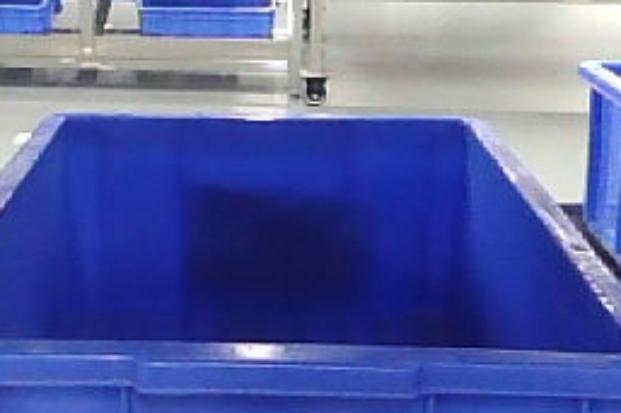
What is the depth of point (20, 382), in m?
0.517
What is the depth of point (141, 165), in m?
0.964
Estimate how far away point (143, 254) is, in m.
0.984
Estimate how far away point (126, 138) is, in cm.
96.0
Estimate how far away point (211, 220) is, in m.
0.974
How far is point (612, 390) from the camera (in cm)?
51.4
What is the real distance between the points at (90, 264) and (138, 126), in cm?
12.3
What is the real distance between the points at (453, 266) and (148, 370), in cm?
50.9
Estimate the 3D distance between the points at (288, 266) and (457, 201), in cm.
14.9
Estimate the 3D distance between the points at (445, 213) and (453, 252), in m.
0.033
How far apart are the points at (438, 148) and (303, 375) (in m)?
0.476
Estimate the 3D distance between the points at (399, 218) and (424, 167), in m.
0.046
